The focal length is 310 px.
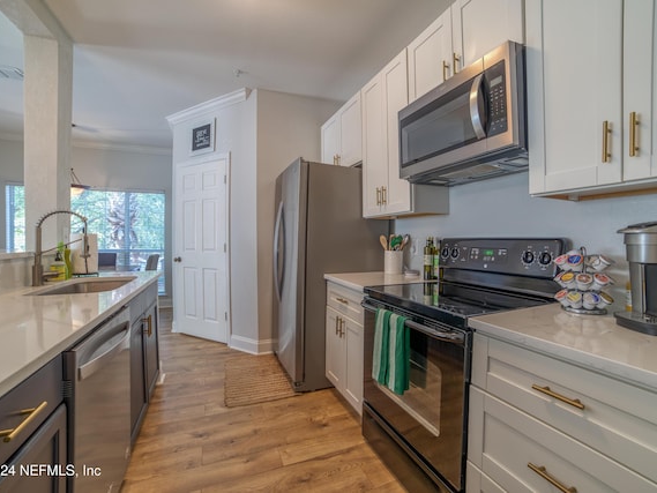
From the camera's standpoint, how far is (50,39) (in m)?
2.31

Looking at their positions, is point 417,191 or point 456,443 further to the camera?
point 417,191

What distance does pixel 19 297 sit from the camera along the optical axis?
1.58 meters

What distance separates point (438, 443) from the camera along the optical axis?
122cm

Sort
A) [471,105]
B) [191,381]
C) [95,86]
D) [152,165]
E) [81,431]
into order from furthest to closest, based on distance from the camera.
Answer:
[152,165]
[95,86]
[191,381]
[471,105]
[81,431]

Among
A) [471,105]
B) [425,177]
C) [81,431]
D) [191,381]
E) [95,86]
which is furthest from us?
[95,86]

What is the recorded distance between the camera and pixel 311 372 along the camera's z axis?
2431 mm

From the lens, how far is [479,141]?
1.34 m

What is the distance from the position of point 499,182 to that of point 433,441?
53.0 inches

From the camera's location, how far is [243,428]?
1.98 meters

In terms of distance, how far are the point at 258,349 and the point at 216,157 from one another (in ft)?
7.20

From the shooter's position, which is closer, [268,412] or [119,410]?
[119,410]

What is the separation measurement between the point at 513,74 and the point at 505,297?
0.98m

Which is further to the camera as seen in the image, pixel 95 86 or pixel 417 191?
pixel 95 86

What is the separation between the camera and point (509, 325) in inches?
39.0

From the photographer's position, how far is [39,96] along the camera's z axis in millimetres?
2232

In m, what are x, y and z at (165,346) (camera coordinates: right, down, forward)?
(-1.78, 1.10, 3.52)

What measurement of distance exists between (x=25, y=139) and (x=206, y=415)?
223 cm

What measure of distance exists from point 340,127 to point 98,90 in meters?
2.62

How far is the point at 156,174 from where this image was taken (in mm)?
5603

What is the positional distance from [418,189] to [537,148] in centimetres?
82

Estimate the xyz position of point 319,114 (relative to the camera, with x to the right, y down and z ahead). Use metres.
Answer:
(-0.10, -1.48, 3.54)

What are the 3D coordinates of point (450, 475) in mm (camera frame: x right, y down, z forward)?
(463, 861, 1158)
